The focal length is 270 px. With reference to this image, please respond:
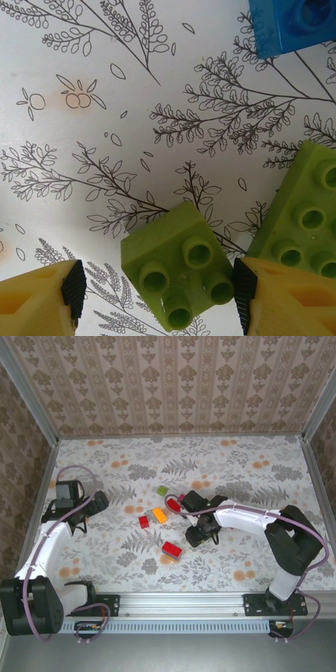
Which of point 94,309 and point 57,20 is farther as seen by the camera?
point 94,309

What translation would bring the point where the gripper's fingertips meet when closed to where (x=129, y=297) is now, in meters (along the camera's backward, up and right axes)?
(-0.027, -0.022, -0.014)

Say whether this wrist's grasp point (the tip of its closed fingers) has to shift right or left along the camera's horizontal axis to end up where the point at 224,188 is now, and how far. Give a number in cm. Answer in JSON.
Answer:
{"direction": "right", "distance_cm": 2.4}

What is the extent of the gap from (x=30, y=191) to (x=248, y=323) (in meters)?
0.090

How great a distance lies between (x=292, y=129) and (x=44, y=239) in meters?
0.106

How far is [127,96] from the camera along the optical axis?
3.73 inches

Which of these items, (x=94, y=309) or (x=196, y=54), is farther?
(x=94, y=309)

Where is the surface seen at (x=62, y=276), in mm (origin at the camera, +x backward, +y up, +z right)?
(-76, -31, -30)

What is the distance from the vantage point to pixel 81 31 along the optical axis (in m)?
0.088

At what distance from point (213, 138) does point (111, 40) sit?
48 millimetres

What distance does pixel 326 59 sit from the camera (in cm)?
9.3

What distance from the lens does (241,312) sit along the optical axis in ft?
0.290

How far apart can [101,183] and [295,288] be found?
7.1cm

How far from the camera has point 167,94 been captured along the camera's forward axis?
0.095 meters

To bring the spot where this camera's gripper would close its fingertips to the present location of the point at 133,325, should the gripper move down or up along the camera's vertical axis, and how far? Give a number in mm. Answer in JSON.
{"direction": "down", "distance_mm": 37}

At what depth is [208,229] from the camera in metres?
0.091

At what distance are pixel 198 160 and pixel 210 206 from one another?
0.064ft

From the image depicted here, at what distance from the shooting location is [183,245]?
3.56 inches

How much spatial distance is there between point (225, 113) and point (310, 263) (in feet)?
0.210

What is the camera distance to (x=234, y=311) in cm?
12.2

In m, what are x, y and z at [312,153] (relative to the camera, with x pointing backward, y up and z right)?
(-0.093, 0.005, 0.048)

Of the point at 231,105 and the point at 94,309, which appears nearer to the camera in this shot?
the point at 231,105

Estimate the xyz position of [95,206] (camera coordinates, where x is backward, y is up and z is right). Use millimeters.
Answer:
(-107, -15, -29)

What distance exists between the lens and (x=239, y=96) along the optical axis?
96 mm

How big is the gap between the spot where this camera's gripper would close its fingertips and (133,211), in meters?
0.026
